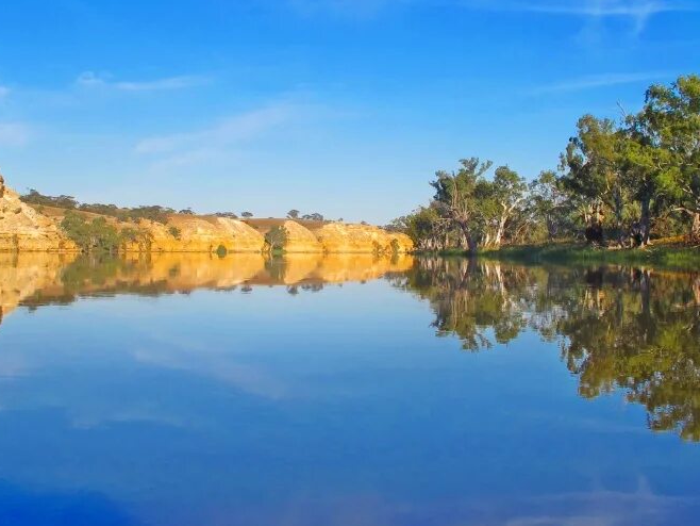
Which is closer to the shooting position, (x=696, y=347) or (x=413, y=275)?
(x=696, y=347)

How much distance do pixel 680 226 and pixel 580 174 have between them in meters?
9.09

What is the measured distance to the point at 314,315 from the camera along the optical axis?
18913 millimetres

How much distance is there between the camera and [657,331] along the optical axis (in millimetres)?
14681

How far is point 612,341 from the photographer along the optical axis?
13.6 meters

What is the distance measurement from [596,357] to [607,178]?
53.8 metres

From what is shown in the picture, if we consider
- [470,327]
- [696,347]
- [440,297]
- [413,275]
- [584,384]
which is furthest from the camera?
[413,275]

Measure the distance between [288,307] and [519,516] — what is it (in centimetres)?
1651

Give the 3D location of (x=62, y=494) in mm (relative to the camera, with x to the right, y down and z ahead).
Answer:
(-1946, 1558, 5458)

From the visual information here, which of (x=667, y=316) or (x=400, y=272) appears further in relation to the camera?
(x=400, y=272)

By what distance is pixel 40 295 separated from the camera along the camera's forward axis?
77.4ft

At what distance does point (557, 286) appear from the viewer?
29.9m

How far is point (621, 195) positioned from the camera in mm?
66091

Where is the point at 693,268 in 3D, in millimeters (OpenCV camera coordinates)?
(18011, 256, 42327)

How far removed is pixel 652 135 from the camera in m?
46.8

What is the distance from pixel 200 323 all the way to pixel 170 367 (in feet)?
18.9

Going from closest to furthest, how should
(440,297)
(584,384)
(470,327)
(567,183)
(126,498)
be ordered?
(126,498), (584,384), (470,327), (440,297), (567,183)

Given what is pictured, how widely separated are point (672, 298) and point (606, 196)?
45.4m

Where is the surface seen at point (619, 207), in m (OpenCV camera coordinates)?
(21.04, -4.42, 62.53)

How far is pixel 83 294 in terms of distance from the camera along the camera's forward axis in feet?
80.7

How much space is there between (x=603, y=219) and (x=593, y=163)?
1237 centimetres

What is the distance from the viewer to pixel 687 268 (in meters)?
42.7

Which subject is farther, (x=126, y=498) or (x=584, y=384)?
(x=584, y=384)
